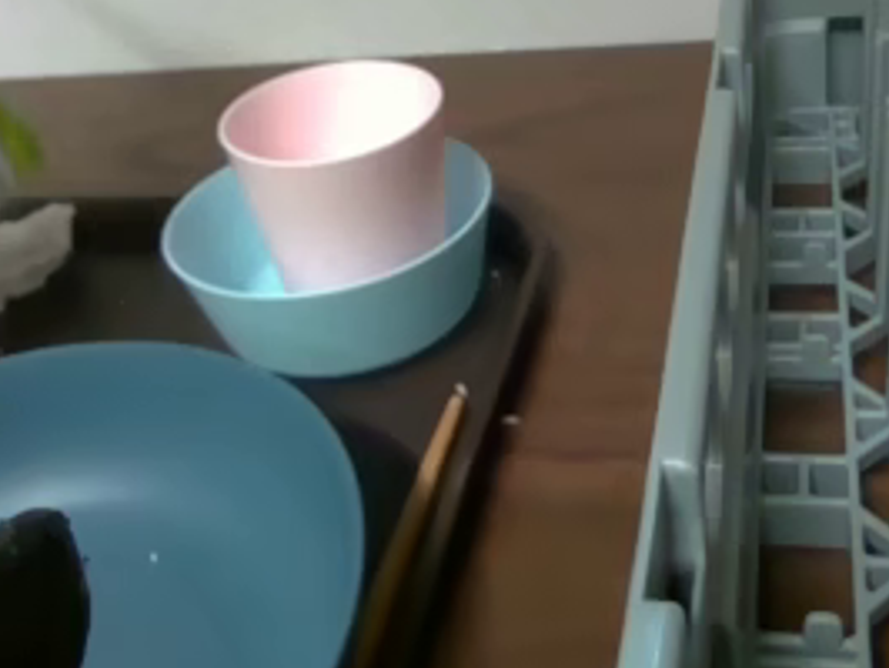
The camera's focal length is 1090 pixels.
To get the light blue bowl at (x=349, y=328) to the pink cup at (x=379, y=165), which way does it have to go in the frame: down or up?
up
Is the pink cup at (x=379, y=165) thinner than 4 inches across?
yes
